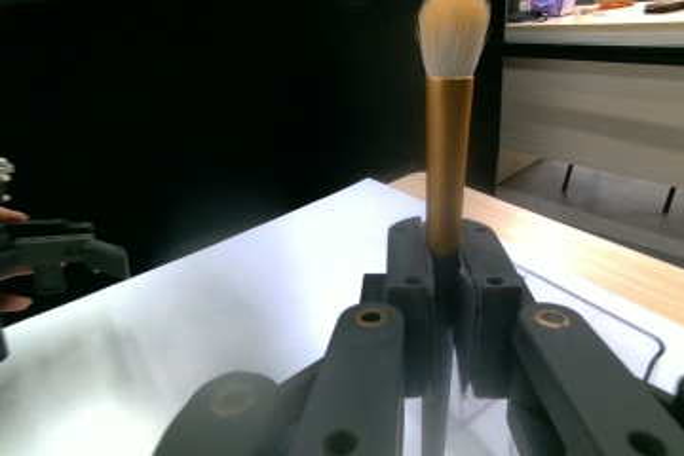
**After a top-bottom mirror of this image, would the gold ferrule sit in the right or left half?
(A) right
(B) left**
(A) right

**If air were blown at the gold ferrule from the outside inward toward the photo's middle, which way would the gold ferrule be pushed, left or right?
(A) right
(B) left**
(B) left

